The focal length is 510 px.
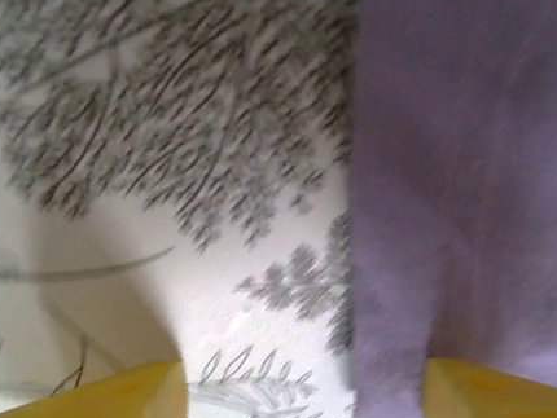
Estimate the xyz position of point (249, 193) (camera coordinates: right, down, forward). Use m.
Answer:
(-0.004, -0.002, 0.079)

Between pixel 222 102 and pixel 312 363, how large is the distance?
5.4cm

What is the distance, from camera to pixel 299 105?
7.4 cm

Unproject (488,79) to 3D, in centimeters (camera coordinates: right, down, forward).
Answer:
(3.3, -2.0, 7.6)

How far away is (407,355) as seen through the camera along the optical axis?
0.329 feet

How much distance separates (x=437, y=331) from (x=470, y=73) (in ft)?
0.164

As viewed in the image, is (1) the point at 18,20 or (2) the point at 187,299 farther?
(2) the point at 187,299

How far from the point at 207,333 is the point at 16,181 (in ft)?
0.132

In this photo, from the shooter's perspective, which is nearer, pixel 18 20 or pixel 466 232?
pixel 18 20

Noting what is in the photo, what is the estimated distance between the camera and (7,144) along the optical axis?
0.071 meters

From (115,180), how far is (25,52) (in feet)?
0.068

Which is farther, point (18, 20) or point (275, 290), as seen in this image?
point (275, 290)

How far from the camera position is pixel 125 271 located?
0.083m

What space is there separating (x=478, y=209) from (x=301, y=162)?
0.110 ft

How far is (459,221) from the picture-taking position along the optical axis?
88 mm

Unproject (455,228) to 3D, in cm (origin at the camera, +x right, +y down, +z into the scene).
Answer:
(3.1, 0.3, 8.8)

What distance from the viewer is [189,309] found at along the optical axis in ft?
0.288

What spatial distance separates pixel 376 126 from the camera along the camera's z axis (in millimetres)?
77

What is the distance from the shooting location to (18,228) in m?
0.077

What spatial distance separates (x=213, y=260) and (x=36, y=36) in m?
0.041

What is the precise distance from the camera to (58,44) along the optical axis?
66 millimetres
